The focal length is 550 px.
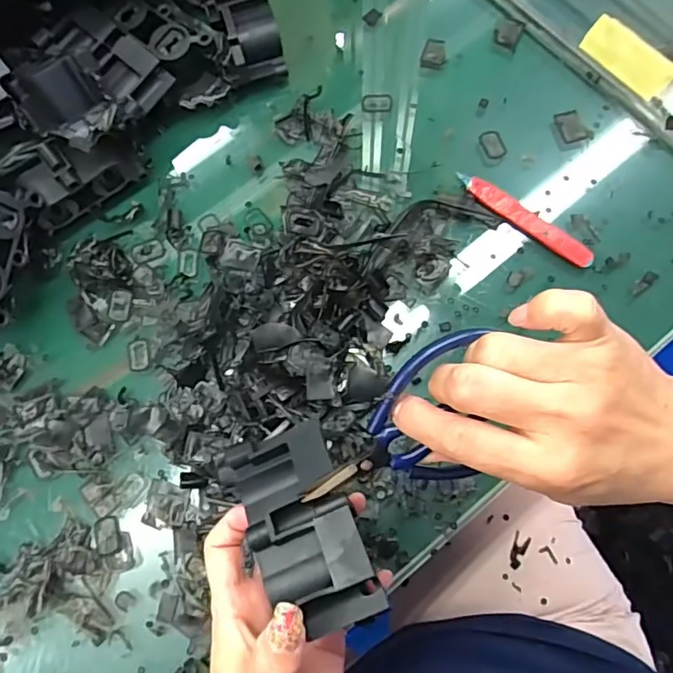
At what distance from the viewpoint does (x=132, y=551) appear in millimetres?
365

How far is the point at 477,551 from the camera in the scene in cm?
49.4

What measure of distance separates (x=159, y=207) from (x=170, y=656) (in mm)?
316

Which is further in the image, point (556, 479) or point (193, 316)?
point (193, 316)

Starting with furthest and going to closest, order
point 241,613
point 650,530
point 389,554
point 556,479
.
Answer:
point 650,530 → point 389,554 → point 241,613 → point 556,479

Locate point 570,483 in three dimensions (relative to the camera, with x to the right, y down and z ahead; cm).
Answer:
(8.8, 5.5, 20.8)

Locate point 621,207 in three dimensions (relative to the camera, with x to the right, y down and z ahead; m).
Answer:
(0.220, -0.099, 0.425)

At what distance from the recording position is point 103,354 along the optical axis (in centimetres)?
40.5

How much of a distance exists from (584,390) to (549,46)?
38.6 centimetres

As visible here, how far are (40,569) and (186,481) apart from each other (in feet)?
0.353

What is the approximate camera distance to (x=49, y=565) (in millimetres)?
356

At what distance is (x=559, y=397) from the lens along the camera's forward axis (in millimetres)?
208

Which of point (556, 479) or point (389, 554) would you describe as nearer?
point (556, 479)

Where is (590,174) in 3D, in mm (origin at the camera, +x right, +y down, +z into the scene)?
(201, -127, 435)

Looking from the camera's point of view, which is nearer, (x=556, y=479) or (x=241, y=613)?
(x=556, y=479)

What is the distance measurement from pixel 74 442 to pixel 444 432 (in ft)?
0.909

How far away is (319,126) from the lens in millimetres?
448

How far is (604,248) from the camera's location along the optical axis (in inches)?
16.42

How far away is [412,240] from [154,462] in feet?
0.798

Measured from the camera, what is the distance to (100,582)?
0.358 meters

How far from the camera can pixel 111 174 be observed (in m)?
0.423

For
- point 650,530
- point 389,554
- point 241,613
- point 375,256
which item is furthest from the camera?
point 650,530

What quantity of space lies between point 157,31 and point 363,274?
0.818 ft
